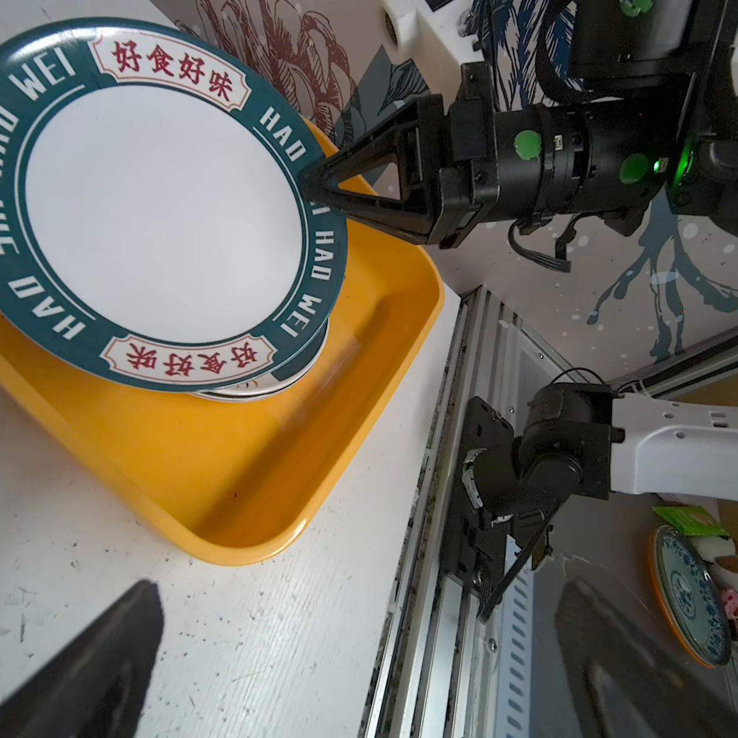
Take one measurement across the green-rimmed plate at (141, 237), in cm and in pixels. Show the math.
True size ~ 17.5 cm
Edges: (65, 360), (219, 51)
Apparent size = sqrt((219 - 65)**2 + (360 - 51)**2) = 345 px
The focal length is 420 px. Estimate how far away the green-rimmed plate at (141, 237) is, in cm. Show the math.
Depth = focal length * true size / apparent size = 420 * 17.5 / 345 = 21.3 cm
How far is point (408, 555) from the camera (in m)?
0.359
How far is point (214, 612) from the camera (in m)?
0.256
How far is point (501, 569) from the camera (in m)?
0.393
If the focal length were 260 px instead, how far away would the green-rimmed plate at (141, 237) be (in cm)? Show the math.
Depth = focal length * true size / apparent size = 260 * 17.5 / 345 = 13.2 cm
